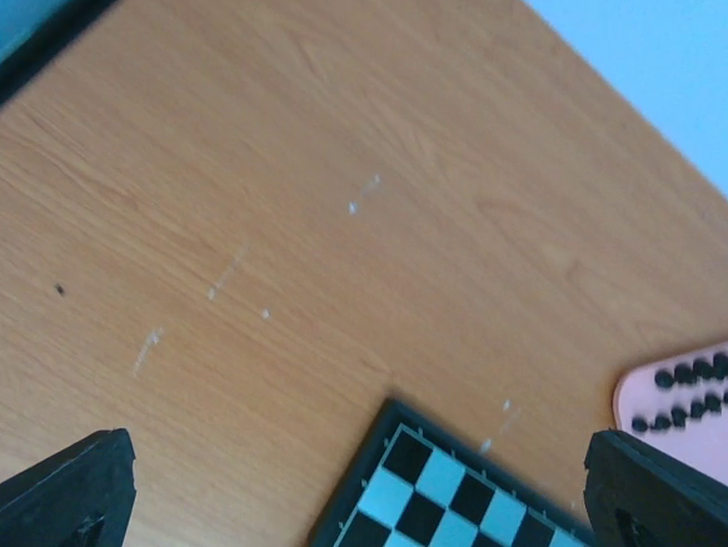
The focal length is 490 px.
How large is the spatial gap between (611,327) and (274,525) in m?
0.341

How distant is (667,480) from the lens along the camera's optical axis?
0.070m

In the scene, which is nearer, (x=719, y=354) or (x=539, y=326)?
(x=539, y=326)

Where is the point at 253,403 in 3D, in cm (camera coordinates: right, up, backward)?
(-7.7, -9.1, -33.7)

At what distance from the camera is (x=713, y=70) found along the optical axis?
1.455 feet

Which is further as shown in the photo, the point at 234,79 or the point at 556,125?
the point at 556,125

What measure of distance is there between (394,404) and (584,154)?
0.310m

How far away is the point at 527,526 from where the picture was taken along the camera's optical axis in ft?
1.235

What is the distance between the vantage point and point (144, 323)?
32.2cm

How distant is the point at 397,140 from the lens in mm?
409

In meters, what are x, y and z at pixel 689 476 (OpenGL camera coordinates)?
(0.048, -0.030, -0.071)

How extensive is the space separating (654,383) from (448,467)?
23.5 cm

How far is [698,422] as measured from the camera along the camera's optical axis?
471mm

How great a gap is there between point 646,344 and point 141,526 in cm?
45.2

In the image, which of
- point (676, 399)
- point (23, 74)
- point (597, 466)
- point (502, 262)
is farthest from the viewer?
point (676, 399)

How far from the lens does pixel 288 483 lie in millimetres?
337

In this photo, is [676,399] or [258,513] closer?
[258,513]

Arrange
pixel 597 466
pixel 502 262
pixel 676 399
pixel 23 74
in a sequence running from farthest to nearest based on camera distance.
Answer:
pixel 676 399
pixel 502 262
pixel 23 74
pixel 597 466

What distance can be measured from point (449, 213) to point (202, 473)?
0.274 metres

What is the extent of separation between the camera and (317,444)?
347 mm

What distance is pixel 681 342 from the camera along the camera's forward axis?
1.586ft

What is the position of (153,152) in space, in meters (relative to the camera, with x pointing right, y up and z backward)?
(-0.148, 0.085, -0.341)

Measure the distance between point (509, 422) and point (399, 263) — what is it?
0.161 meters
